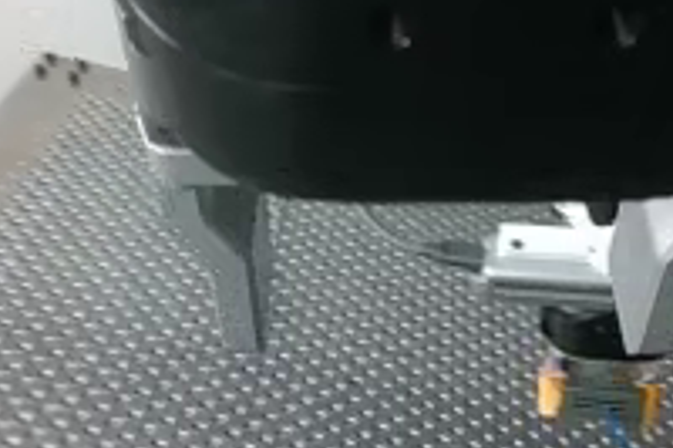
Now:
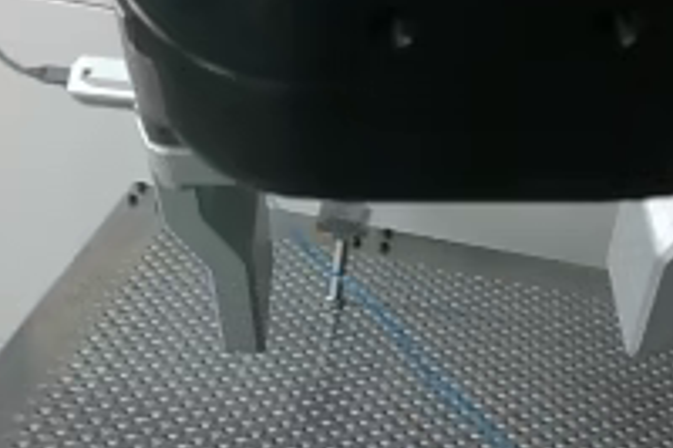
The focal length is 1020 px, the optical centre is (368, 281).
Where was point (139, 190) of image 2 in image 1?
[48, 61]
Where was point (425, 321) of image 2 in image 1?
[383, 216]
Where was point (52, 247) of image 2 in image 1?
out of view
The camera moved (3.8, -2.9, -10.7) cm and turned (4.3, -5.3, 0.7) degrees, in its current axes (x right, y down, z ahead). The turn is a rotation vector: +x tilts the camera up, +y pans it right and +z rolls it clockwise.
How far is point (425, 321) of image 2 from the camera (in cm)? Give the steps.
Same point in image 1: (383, 216)
Lens distortion: small
With the camera's turn undone = (383, 216) rotated by (-4.3, 5.3, -0.7) degrees = (477, 292)
Disparity in x = 477 - 425 = 52 px
Pixels from centre = 477 - 368 = 109 px
Depth = (focal length * move right - pixels from centre * move ahead) / disparity = (1020 * 3.8 - 109 * (-10.7)) / 52 = (3876 - (-1166.3)) / 52 = 5042.3 / 52 = 97.0 cm
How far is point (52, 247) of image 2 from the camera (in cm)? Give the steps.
Same point in image 1: out of view, so can't triangulate
Estimated depth ≈ 176.3 cm
